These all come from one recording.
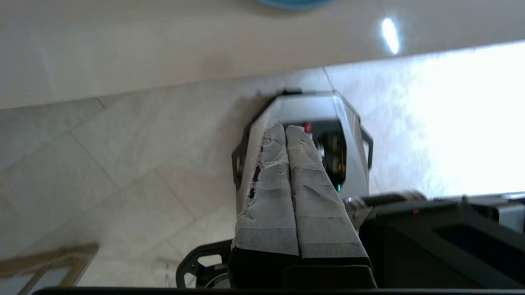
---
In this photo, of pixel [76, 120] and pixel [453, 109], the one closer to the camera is pixel [76, 120].
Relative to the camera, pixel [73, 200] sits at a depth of four feet.
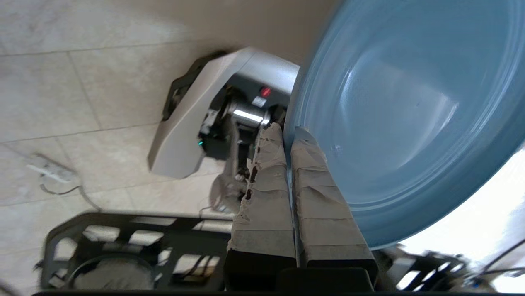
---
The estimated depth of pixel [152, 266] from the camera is one foot.
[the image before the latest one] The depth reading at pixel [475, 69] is four feet.
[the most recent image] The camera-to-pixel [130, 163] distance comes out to four feet.
